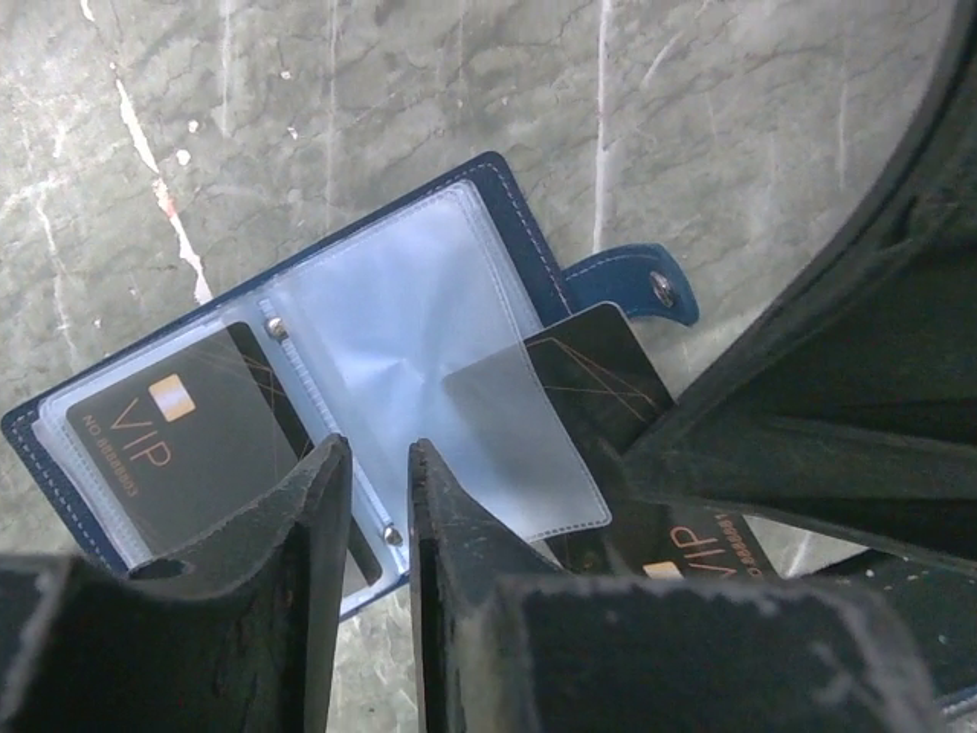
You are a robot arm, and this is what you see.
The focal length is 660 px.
* **the black VIP credit card at pixel (194,435) L/R of the gripper:** left
* **sideways move to the card holder at pixel (428,289) (centimeters):** 1.2 to the right
* **the black VIP credit card at pixel (194,435) camera distance (centimeters):** 17.9
* **the card holder at pixel (428,289) ahead of fingertips along the gripper's pointing direction (centimeters):** 5.3
